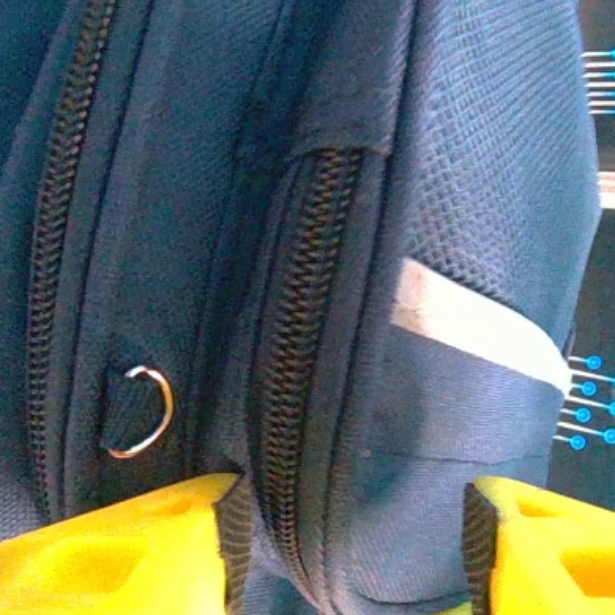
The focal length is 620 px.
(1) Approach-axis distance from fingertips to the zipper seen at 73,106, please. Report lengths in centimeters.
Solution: 0.9 centimeters
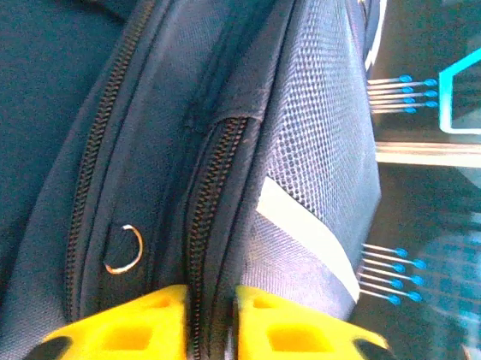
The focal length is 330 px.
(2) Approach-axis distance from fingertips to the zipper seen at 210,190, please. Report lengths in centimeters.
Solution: 0.5 centimeters
